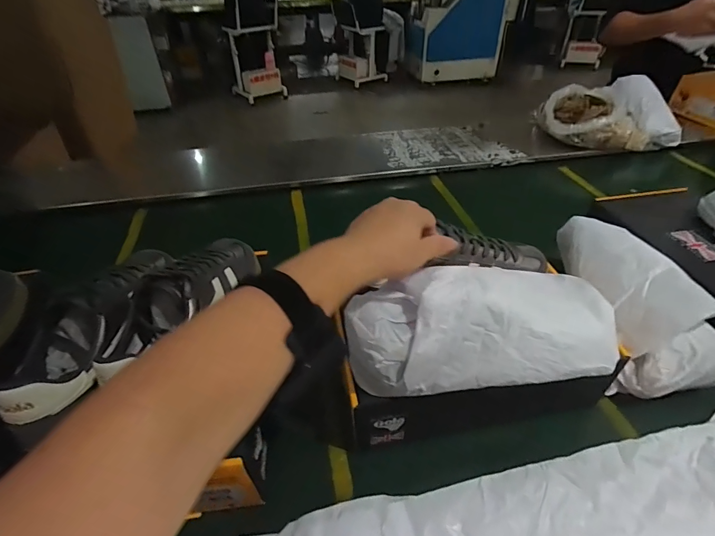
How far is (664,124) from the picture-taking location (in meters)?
1.117

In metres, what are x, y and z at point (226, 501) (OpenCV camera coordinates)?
(-0.133, 0.239, 0.396)

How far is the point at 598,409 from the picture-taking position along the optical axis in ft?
1.635

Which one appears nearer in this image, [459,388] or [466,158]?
[459,388]

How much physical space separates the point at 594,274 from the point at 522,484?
1.128 ft

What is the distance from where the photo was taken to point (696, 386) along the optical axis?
471 mm

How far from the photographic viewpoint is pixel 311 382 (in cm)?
52.4

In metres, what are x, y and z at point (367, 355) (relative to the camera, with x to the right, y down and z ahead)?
(0.009, 0.081, 0.357)

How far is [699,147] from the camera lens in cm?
128.1

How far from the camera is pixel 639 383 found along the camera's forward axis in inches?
18.76

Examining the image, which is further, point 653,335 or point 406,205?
point 653,335

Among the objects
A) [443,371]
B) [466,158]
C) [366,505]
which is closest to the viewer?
[366,505]

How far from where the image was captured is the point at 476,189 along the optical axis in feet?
3.413

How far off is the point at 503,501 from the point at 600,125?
3.558 feet

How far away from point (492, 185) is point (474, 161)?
0.263 feet

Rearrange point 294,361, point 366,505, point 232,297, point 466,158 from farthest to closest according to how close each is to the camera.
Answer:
point 466,158, point 366,505, point 294,361, point 232,297

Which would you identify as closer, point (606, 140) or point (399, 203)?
point (399, 203)

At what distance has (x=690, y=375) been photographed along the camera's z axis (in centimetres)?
46.1

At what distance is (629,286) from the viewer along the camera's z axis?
0.513 meters

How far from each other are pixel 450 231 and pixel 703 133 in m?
1.337

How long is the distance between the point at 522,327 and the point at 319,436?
0.950 feet

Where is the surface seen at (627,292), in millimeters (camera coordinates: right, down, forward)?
(355, 32, 509)

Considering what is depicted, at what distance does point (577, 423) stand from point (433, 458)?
0.624 ft
